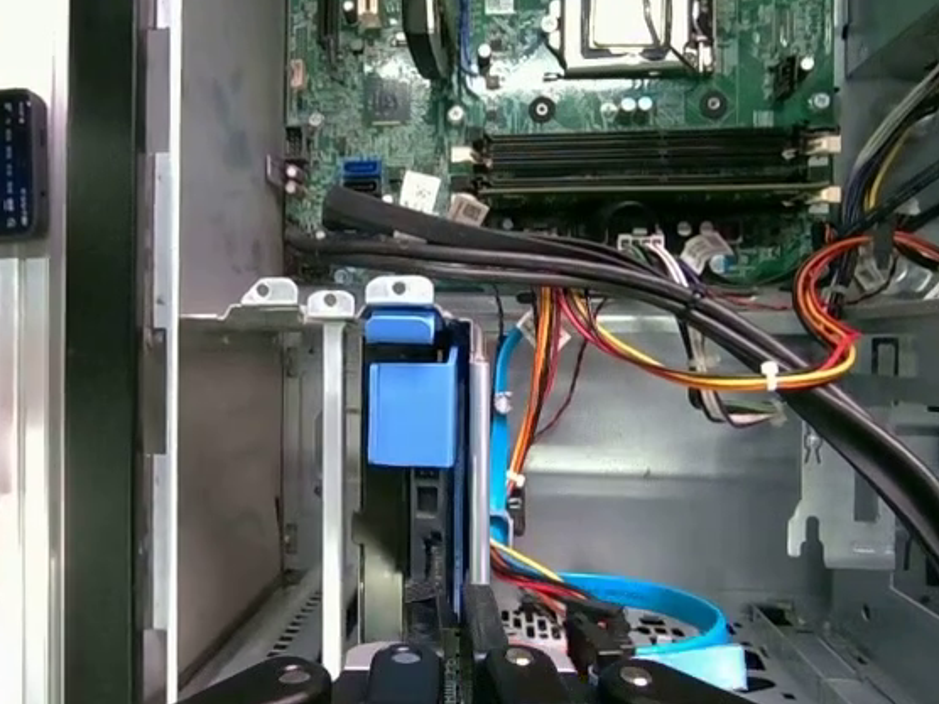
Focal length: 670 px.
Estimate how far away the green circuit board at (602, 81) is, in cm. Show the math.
True span ≈ 24.3 cm
Edge pixels: (287, 81), (833, 81)
Apparent span = 833 - 287 = 546 px
Distance from the camera = focal length × true span / apparent span = 670 × 24.3 / 546 = 29.8 cm
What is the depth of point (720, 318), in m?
0.229
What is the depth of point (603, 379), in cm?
31.4
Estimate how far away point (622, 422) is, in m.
0.312
